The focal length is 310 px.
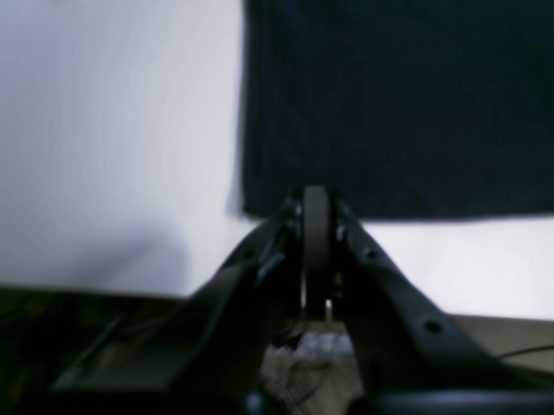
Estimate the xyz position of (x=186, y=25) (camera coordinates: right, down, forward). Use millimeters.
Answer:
(-66, -136, 243)

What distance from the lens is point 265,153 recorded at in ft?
0.685

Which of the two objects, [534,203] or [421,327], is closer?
[421,327]

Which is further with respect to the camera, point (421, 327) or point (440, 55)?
point (440, 55)

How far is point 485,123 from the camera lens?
21.0 cm

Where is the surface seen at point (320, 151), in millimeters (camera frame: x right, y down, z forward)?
(30, -38, 210)

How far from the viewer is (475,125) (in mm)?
210

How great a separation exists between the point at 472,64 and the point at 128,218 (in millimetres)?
264

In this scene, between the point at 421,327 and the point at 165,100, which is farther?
the point at 165,100

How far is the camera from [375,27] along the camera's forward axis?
23.3cm

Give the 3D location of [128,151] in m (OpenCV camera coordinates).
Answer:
(-0.095, -0.036, 0.215)

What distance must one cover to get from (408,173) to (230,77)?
14.1 centimetres

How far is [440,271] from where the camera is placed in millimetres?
184

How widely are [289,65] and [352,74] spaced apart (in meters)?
0.045

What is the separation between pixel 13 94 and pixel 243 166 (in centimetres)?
17.2

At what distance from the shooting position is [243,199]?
200 mm

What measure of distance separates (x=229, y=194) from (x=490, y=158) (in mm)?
180

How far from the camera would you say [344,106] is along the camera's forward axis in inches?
8.55

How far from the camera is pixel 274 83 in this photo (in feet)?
0.734

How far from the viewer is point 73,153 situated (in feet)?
0.716

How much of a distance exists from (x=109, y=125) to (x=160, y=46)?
70mm
